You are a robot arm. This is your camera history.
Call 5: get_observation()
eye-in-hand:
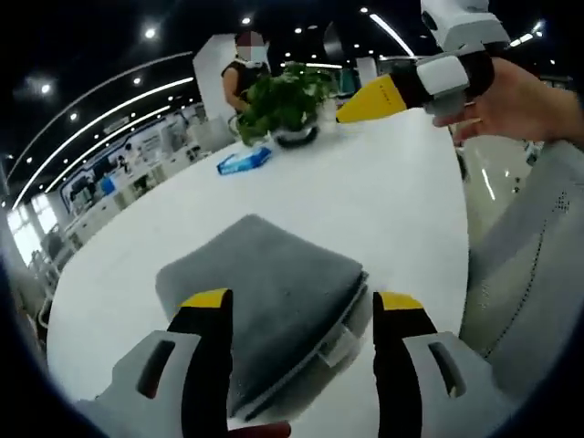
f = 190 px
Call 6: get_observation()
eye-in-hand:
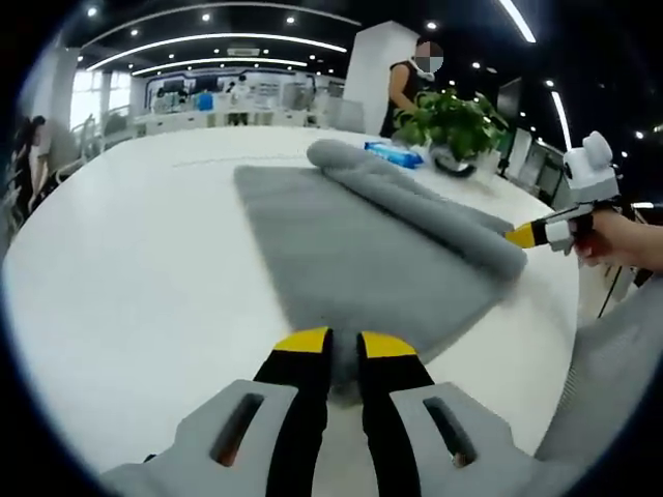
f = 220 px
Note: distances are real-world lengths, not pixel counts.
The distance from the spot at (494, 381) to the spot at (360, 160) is 0.32m.
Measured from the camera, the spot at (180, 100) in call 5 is 4.32m away.
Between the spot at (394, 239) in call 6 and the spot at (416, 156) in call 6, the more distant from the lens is the spot at (416, 156) in call 6.
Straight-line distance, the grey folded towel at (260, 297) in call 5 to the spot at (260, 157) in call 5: 0.50m.
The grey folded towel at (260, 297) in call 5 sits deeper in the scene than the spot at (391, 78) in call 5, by 0.05m.
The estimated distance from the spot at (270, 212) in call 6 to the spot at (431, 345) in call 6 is 0.19m.
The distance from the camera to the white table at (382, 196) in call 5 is 0.29m.
